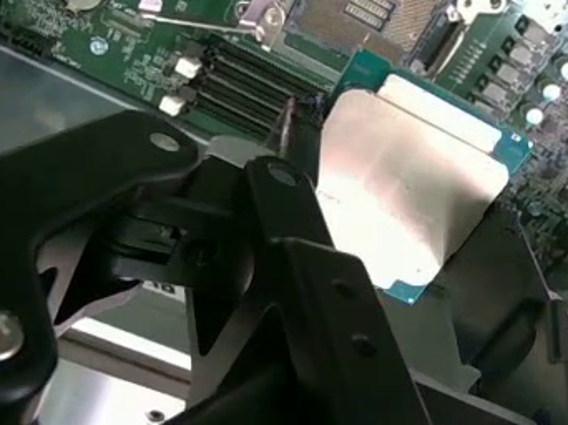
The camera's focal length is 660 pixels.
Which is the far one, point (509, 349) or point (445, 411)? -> point (509, 349)
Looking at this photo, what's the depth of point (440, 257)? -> approx. 160 millimeters
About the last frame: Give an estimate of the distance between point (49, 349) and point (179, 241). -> approx. 43 millimeters
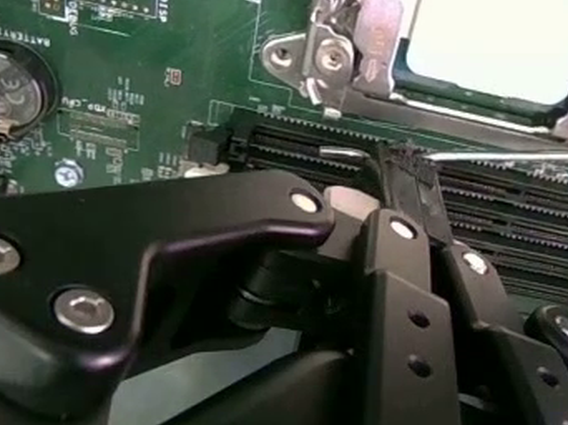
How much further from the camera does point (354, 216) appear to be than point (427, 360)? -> approx. 39 millimeters
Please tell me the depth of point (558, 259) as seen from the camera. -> approx. 176 millimeters
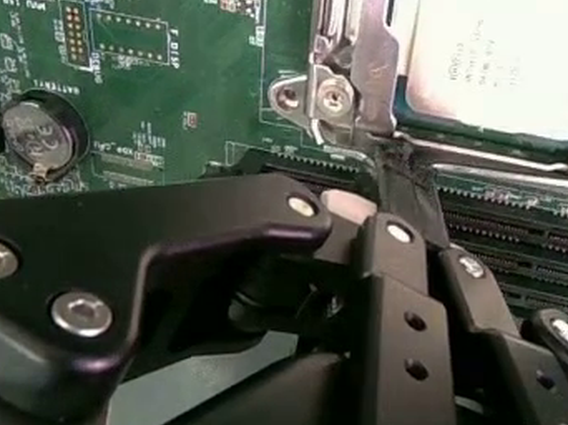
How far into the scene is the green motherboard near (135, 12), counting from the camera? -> approx. 159 millimeters
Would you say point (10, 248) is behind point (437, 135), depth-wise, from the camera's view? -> no
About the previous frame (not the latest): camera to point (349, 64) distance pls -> approx. 151 millimeters
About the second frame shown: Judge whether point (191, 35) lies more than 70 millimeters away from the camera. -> yes
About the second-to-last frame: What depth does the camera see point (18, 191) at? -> approx. 195 millimeters
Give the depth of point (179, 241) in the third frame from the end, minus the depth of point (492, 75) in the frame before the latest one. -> -36 millimeters
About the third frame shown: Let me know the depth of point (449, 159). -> approx. 149 millimeters
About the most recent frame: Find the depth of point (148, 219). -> approx. 94 millimeters
